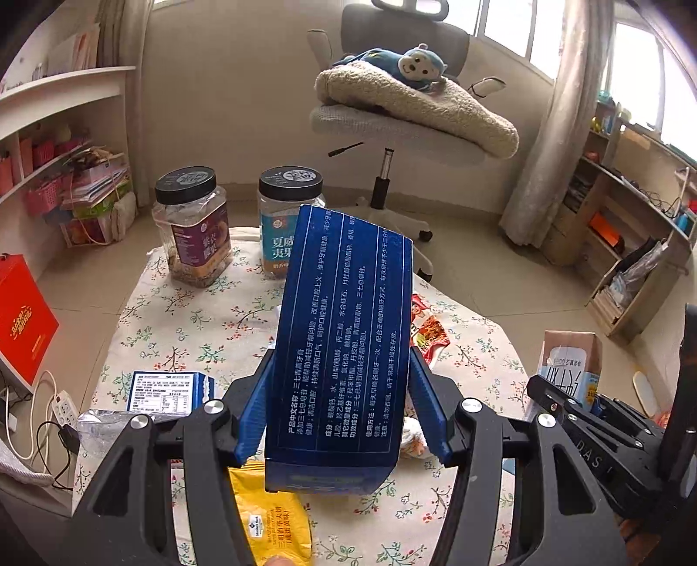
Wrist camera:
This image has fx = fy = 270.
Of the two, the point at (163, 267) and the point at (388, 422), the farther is the point at (163, 267).
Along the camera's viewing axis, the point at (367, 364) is 10.4 centimetres out.
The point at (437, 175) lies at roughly 126.8 centimetres from the camera.
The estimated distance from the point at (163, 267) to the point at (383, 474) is 46.8 centimetres.
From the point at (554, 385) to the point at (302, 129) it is 123.3 centimetres.
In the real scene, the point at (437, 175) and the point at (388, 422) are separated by 142.0 centimetres, point to point.
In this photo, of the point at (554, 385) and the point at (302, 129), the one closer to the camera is the point at (554, 385).
